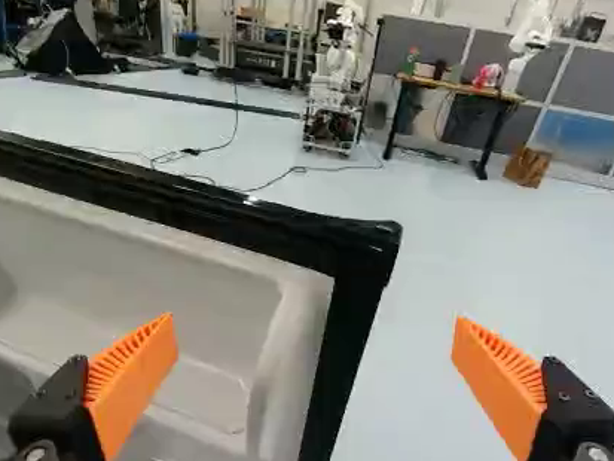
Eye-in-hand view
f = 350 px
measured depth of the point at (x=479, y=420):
1.07 m
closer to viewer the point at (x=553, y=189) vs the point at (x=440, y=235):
The point at (x=440, y=235)
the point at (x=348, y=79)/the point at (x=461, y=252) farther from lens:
The point at (x=348, y=79)
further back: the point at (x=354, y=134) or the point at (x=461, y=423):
The point at (x=354, y=134)
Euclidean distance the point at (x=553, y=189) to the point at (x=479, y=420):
3.12 m
